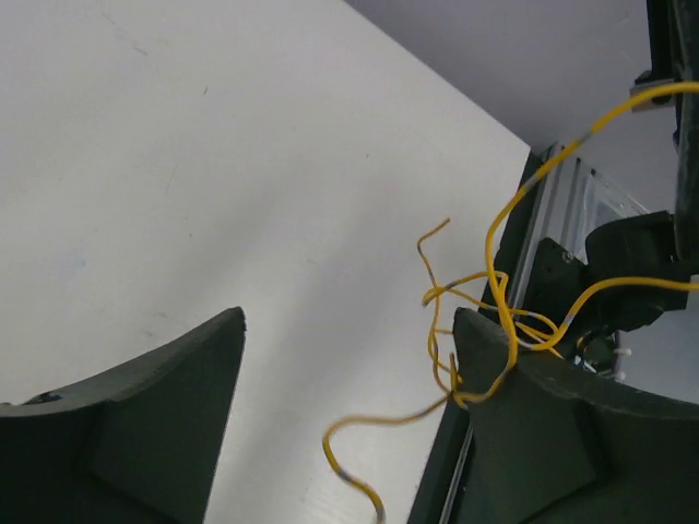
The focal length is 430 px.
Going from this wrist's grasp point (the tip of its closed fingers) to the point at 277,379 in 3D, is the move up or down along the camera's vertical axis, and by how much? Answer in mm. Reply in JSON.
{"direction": "down", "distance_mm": 66}

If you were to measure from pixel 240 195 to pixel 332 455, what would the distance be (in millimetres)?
227

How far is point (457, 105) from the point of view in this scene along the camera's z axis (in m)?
0.591

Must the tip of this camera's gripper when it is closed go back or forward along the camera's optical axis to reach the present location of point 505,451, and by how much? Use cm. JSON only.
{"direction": "back", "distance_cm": 4.9}

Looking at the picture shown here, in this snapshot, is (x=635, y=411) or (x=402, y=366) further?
(x=402, y=366)

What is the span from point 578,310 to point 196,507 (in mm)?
400

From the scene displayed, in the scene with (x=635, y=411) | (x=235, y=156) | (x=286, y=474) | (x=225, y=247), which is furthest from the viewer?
(x=235, y=156)

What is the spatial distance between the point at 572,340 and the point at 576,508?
1.313ft

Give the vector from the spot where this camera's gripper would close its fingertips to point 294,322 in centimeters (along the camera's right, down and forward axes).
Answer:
(-4.5, 2.6, 19.6)

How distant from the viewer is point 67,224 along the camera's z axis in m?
0.304

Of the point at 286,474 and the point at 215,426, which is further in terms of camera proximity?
the point at 286,474

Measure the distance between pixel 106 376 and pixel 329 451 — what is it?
25.2cm

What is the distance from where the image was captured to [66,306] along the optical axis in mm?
281

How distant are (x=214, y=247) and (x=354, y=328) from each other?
0.134 m

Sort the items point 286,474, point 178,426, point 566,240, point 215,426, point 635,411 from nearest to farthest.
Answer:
1. point 635,411
2. point 178,426
3. point 215,426
4. point 286,474
5. point 566,240

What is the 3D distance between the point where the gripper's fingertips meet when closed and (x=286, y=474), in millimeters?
196

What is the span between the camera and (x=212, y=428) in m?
0.116

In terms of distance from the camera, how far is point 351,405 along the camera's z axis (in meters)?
0.336

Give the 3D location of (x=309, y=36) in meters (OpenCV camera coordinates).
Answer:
(-0.051, -0.283, 0.519)

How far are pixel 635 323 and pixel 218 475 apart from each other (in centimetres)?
35.8

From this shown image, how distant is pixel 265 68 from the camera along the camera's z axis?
0.462 metres

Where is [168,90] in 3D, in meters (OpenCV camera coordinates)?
(-0.169, -0.165, 0.393)

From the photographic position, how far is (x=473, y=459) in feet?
1.179

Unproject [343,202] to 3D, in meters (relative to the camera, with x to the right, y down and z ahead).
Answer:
(-0.008, -0.065, 0.423)

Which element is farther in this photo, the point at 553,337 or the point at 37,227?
the point at 553,337

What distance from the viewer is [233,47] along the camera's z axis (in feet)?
1.491

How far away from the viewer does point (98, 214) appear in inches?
12.48
